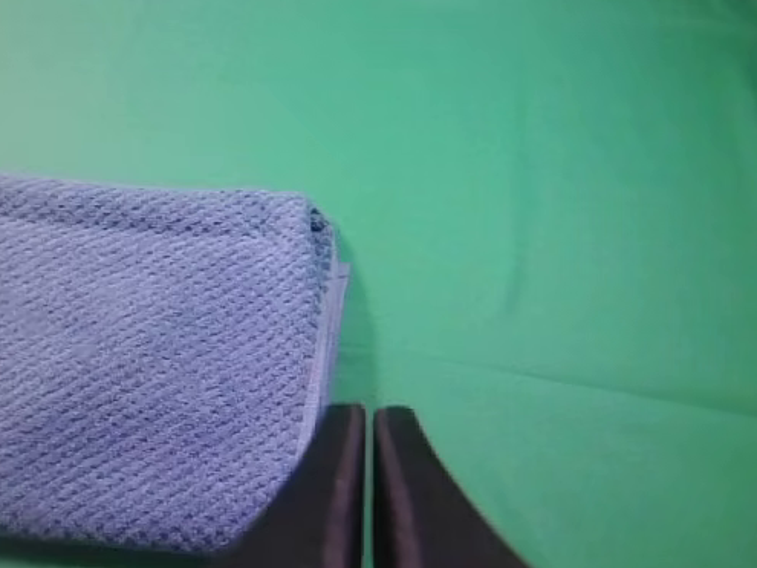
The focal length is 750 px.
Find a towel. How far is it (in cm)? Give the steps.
Location: (106, 360)
Opposite edges: (89, 541), (114, 187)
Size in pixels = sqrt((114 - 89)^2 + (541 - 187)^2) = 355 px
Actual size ≈ 21.1 cm
Distance from the camera = focal length * actual size / size in pixels = 750 * 21.1 / 355 = 44.6 cm
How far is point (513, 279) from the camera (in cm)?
47.9
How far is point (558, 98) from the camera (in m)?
0.550
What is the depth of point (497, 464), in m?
0.424
